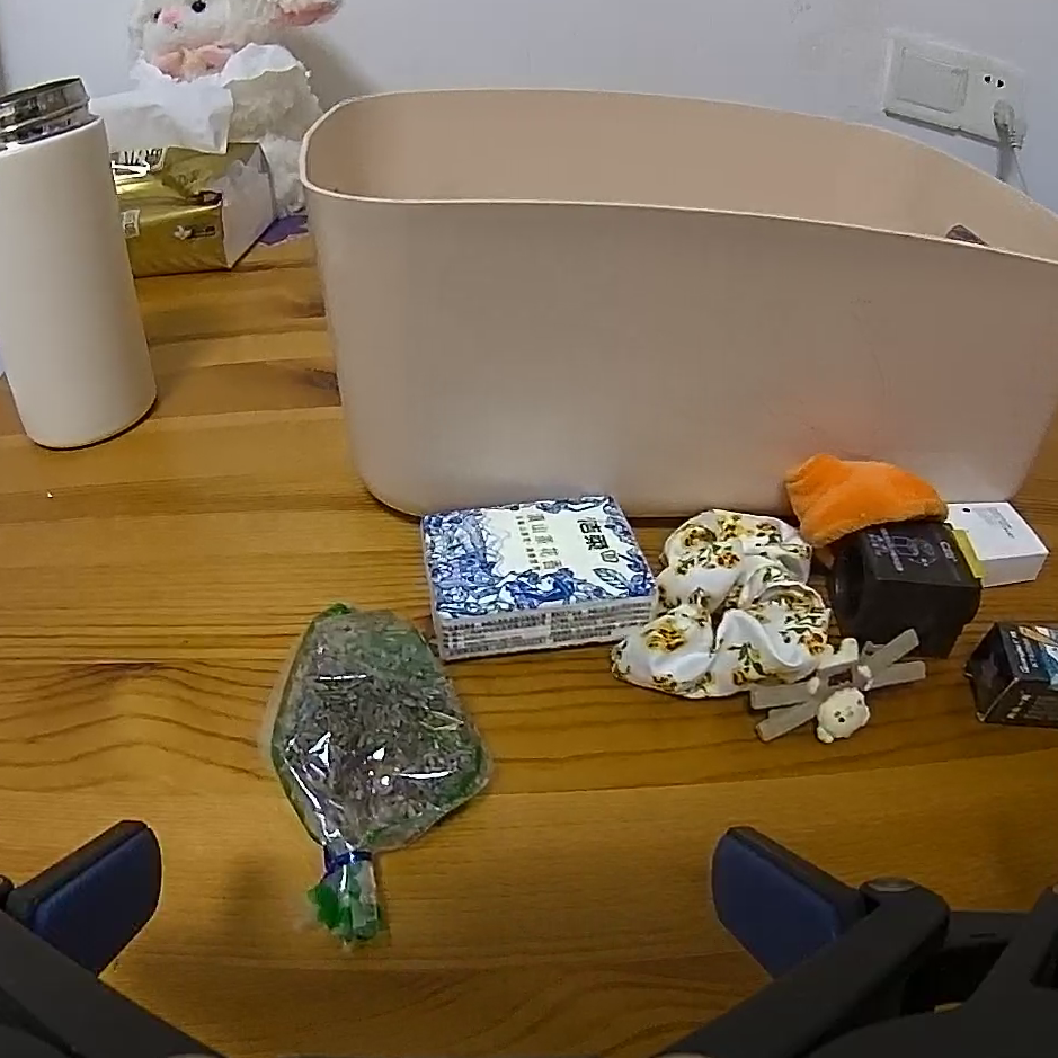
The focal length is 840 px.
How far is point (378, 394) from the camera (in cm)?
23.5
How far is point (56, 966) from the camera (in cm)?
7.4
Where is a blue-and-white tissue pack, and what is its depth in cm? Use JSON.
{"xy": [541, 574], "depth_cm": 22.6}
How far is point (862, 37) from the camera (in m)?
0.515
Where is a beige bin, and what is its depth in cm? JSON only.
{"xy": [641, 299], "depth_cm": 20.3}
